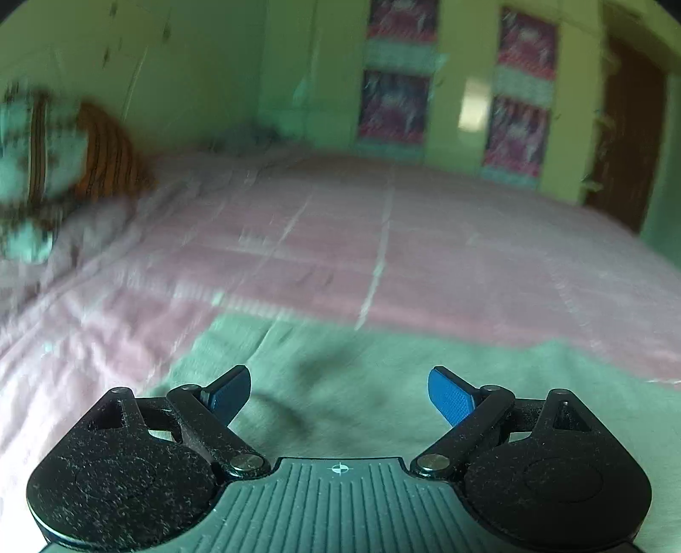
Which is farther away in this picture, the point at column 560, row 158 or the point at column 225, row 277?

point at column 560, row 158

How much distance separates the camera from the point at column 120, row 110, in m? Just the number.

0.640

Who's farther from the camera here, the point at column 275, row 75 or the point at column 204, row 426?

point at column 275, row 75

Does the point at column 171, row 459 lie beyond 0.03 m of the camera? (Y/N)

Y.

How far does the point at column 255, row 369 lie from the point of view of this shot, in m? Just the number.

0.201

Report the point-to-point distance between the point at column 225, row 277 and the point at column 560, row 158. Report lengths in m. Just the number.

2.087

